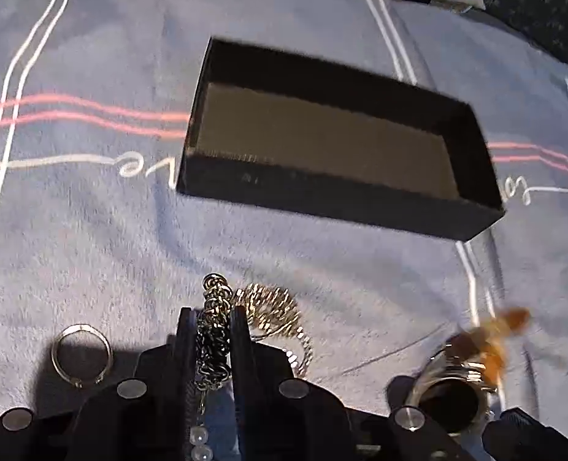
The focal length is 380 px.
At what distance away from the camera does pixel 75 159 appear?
0.614 ft

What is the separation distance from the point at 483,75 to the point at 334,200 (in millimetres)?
266

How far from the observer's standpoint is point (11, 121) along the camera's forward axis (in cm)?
18.3

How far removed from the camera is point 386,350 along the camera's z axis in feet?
0.634

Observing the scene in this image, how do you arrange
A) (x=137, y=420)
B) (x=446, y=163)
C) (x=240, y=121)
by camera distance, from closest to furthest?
(x=137, y=420) < (x=240, y=121) < (x=446, y=163)

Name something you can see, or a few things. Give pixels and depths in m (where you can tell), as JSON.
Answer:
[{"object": "hoop ring", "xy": [82, 353]}, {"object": "metal chain necklace", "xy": [265, 307]}, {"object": "open black box", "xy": [338, 138], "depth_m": 0.250}]

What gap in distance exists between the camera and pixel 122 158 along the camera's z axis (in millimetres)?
197

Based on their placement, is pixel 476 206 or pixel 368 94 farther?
pixel 368 94

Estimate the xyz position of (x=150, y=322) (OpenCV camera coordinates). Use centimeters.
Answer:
(-6.2, 4.5, 16.8)

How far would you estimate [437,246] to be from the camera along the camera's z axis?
0.770 feet

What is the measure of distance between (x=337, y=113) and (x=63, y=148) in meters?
0.184

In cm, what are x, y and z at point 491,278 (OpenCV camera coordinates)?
(14.7, 3.3, 23.5)

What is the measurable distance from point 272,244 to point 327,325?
0.173ft

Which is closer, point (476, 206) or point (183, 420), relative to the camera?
point (183, 420)

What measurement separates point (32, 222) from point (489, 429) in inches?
9.74

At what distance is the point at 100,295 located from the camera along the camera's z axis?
0.165m

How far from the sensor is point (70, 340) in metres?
0.151

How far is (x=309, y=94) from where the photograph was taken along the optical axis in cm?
25.0
